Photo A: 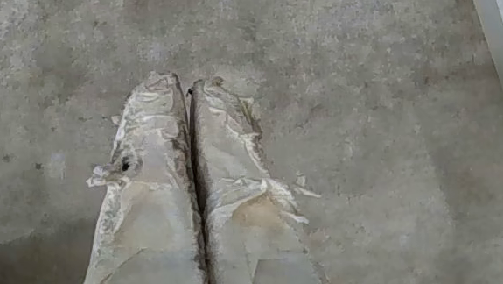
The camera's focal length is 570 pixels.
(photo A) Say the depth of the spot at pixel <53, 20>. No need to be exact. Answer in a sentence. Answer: In camera coordinates, the spot at pixel <53, 20> has a depth of 48 cm.
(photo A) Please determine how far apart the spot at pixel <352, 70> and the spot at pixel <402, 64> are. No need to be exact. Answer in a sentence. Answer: Measured point to point, the spot at pixel <352, 70> and the spot at pixel <402, 64> are 4 cm apart.
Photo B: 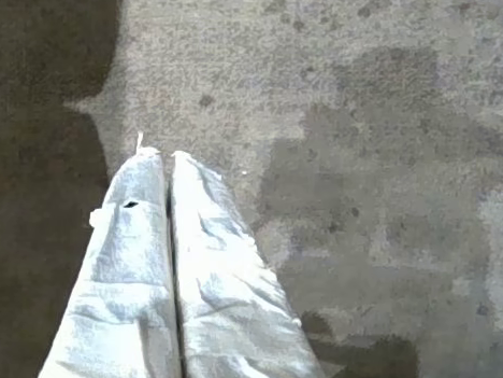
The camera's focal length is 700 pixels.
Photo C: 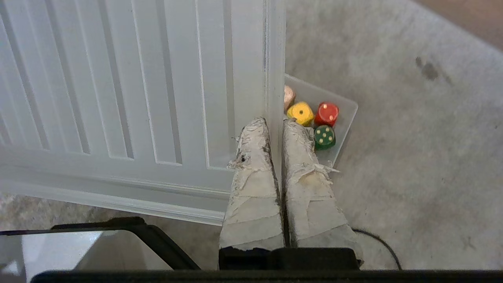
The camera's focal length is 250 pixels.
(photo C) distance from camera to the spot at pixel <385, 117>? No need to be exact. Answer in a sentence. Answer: The spot at pixel <385, 117> lies at roughly 63 cm from the camera.
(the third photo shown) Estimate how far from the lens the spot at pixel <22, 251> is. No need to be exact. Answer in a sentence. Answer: The image puts the spot at pixel <22, 251> at a depth of 38 cm.
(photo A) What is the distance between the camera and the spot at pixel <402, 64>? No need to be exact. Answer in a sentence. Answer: The camera sees the spot at pixel <402, 64> at a depth of 53 cm.
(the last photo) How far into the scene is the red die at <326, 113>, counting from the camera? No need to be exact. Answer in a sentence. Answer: The red die at <326, 113> is at a depth of 60 cm.
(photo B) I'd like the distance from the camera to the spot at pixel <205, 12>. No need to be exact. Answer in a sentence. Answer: Measured from the camera, the spot at pixel <205, 12> is 53 cm away.
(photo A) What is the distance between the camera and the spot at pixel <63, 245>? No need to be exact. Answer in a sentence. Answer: From the lens, the spot at pixel <63, 245> is about 52 cm away.
